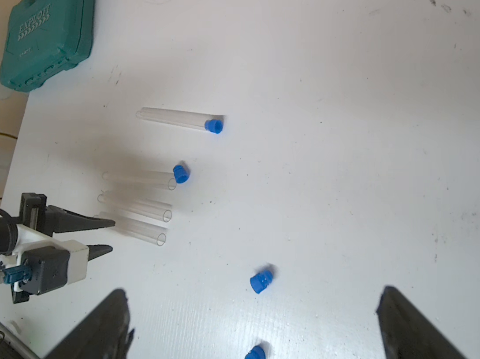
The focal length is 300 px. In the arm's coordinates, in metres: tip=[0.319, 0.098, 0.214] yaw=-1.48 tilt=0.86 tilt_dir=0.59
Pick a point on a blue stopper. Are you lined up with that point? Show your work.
Blue stopper: pixel (255, 357)
Going straight down, the gripper lands at: (358, 256)
Offset right in the picture ≈ -0.102 m
Offset up in the picture ≈ -0.091 m
Picture right, in the arm's axes = (cos(yaw), sin(yaw)) = (cos(-1.48), sin(-1.48)) = (0.091, -0.996)
Picture up, in the arm's axes = (-sin(yaw), cos(yaw)) = (0.996, 0.091)
Move = offset right × picture right + offset up × picture up = -0.102 × (0.091, -0.996) + (-0.091) × (0.996, 0.091) = (-0.100, 0.093) m
New position = tip + move = (0.319, 0.098) + (-0.100, 0.093) = (0.219, 0.191) m
Distance to move = √((-0.100)² + 0.093²) = 0.137 m
Lined up (within 0.02 m)? 0.137 ≥ 0.02, so no
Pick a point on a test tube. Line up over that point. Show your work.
Test tube: pixel (200, 121)
Going straight down, the gripper lands at: (358, 256)
Offset right in the picture ≈ -0.189 m
Offset up in the picture ≈ 0.150 m
Picture right, in the arm's axes = (cos(yaw), sin(yaw)) = (cos(-1.48), sin(-1.48)) = (0.091, -0.996)
Picture up, in the arm's axes = (-sin(yaw), cos(yaw)) = (0.996, 0.091)
Move = offset right × picture right + offset up × picture up = -0.189 × (0.091, -0.996) + 0.150 × (0.996, 0.091) = (0.132, 0.202) m
New position = tip + move = (0.319, 0.098) + (0.132, 0.202) = (0.451, 0.300) m
Distance to move = √(0.132² + 0.202²) = 0.241 m
Lined up before moving (within 0.02 m)? 0.241 ≥ 0.02, so no
